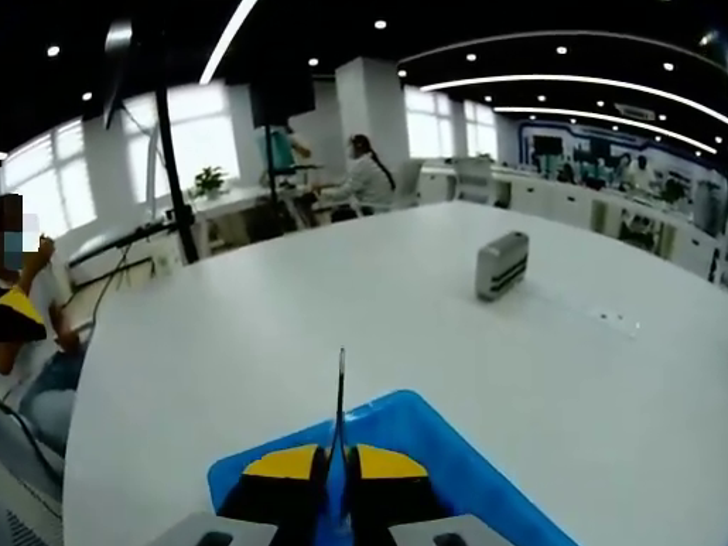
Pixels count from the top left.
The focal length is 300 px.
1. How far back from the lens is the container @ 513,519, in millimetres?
Approximately 84 millimetres
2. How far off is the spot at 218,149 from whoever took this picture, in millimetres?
Approximately 3605 millimetres
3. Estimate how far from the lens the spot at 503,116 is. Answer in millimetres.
Approximately 5784 millimetres
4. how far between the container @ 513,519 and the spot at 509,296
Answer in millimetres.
Approximately 323 millimetres
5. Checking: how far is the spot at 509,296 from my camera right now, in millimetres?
Approximately 371 millimetres
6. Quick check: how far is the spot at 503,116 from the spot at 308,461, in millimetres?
Approximately 7621 millimetres
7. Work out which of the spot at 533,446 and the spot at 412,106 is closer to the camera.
The spot at 533,446
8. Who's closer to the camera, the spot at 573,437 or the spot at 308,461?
The spot at 308,461
